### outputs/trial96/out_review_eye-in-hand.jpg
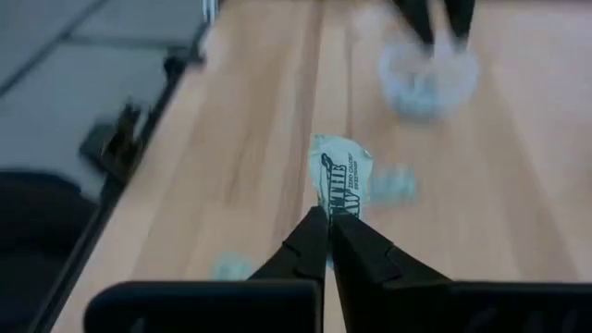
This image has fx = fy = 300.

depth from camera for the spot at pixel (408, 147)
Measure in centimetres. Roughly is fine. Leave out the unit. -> 33
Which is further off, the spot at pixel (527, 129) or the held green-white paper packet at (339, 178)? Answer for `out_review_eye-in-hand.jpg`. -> spot at pixel (527, 129)
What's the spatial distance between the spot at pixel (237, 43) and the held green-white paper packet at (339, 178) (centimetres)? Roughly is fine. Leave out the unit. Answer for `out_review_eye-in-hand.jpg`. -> 41
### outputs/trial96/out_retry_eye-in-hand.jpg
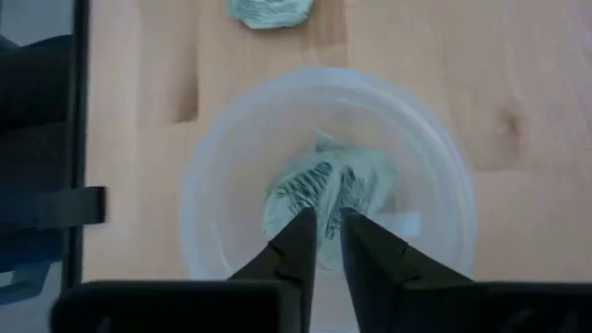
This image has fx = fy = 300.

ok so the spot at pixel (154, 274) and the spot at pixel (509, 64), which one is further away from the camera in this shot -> spot at pixel (154, 274)
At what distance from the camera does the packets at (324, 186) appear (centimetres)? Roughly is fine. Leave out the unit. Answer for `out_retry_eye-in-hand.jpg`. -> 14
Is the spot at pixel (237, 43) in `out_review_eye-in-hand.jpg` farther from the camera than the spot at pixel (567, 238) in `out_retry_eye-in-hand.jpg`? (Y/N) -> Y
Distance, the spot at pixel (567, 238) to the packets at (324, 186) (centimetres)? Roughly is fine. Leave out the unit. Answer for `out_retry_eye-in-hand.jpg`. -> 11
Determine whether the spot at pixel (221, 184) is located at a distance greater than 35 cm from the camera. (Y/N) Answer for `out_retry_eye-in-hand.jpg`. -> N
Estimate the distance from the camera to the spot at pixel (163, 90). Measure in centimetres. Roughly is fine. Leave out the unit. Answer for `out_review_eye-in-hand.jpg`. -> 40
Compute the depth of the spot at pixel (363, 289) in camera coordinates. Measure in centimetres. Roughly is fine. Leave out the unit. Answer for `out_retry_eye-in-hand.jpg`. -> 8
